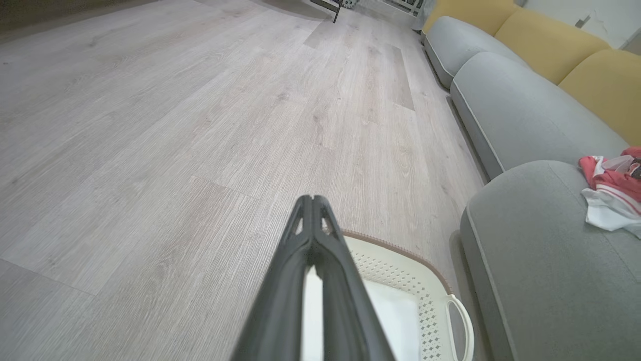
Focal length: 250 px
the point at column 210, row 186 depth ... 613 mm
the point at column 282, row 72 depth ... 1152 mm
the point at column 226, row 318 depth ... 435 mm
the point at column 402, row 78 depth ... 1647 mm
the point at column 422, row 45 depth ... 2600 mm
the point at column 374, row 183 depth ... 814 mm
